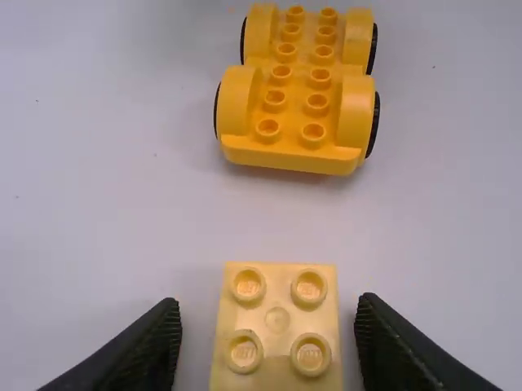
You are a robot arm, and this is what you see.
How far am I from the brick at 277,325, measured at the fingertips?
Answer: 1.3 centimeters
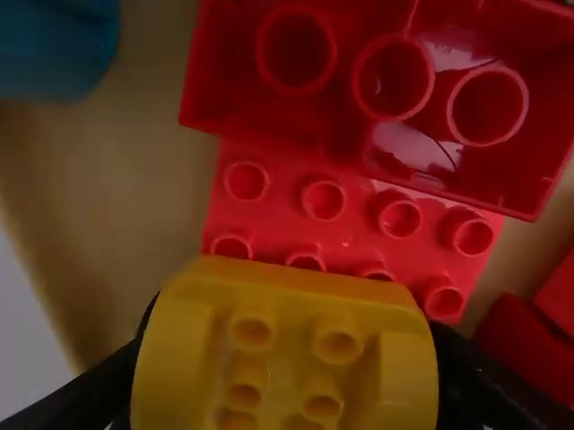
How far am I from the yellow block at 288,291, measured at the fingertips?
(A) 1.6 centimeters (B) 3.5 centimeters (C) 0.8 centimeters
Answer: (B) 3.5 centimeters
